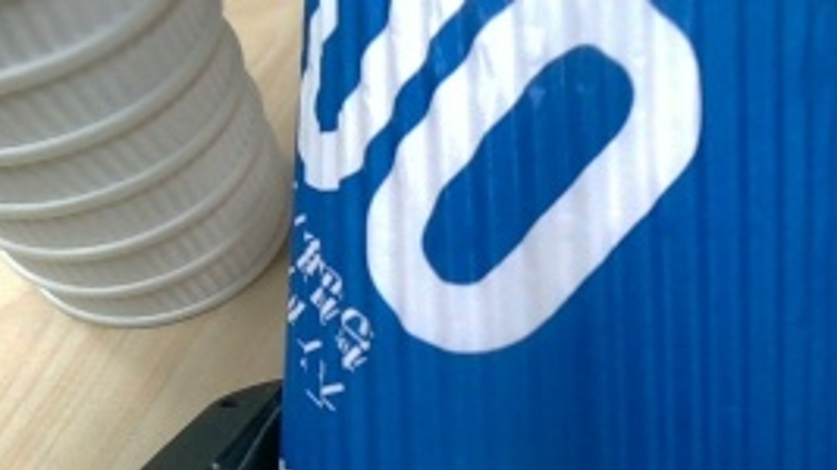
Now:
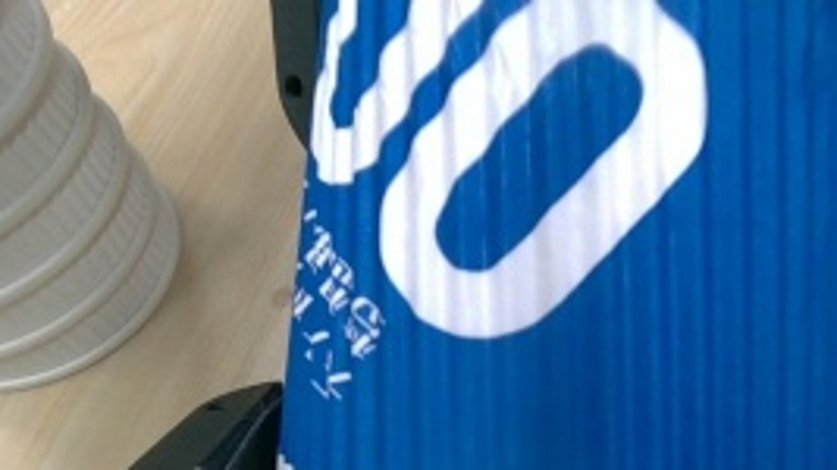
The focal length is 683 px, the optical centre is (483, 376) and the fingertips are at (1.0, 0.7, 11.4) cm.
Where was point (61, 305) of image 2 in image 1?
[192, 252]
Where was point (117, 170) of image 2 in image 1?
[253, 136]
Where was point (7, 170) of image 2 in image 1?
[163, 131]
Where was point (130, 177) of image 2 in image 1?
[261, 143]
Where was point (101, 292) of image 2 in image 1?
[227, 245]
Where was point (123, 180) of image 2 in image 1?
[257, 145]
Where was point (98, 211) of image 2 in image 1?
[238, 168]
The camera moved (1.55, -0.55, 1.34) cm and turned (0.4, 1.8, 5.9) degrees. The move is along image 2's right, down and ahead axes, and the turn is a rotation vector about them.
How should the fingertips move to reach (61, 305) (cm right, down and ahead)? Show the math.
In image 1: (192, 252)
Lens distortion: small
Corrected for the turn = (192, 252) rotated by (-0.4, -1.8, -5.9) degrees = (155, 287)
Parallax in x = 155 − 61 = 94 px
Pixels from centre = 155 − 483 = -328 px
Depth = (focal length × move right − pixels from centre × move ahead) / parallax = (683 × 1.55 − (-328) × 1.34) / 94 = (1058.65 − (-439.52)) / 94 = 1498.17 / 94 = 15.9 cm
Right of the camera = (x − centre x) × depth / focal length = (61 − 483) × 15.9 / 683 = -9.8 cm
Down from the camera = (y − centre y) × depth / focal length = (305 − 376) × 15.9 / 683 = -1.7 cm
From the fingertips = (right, down, depth) − fingertips = (-9.8, -1.7, 15.9) − (1.0, 0.7, 11.4) = (-10.8, -2.4, 4.5) cm
Is that point where the fingertips would close? no
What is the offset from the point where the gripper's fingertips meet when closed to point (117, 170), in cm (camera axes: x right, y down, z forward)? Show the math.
In image 1: (253, 136)
Lens distortion: small
Corrected for the turn = (253, 136) rotated by (-0.4, -1.8, -5.9) degrees = (206, 165)
Parallax in x = 206 − 117 = 89 px
Pixels from centre = 206 − 483 = -277 px
Depth = (focal length × move right − pixels from centre × move ahead) / parallax = (683 × 1.55 − (-277) × 1.34) / 89 = (1058.65 − (-371.18)) / 89 = 1429.83 / 89 = 16.1 cm
Right of the camera = (x − centre x) × depth / focal length = (117 − 483) × 16.1 / 683 = -8.6 cm
Down from the camera = (y − centre y) × depth / focal length = (170 − 376) × 16.1 / 683 = -4.9 cm
From the fingertips = (right, down, depth) − fingertips = (-8.6, -4.9, 16.1) − (1.0, 0.7, 11.4) = (-9.6, -5.6, 4.7) cm
Is that point where the fingertips would close? no
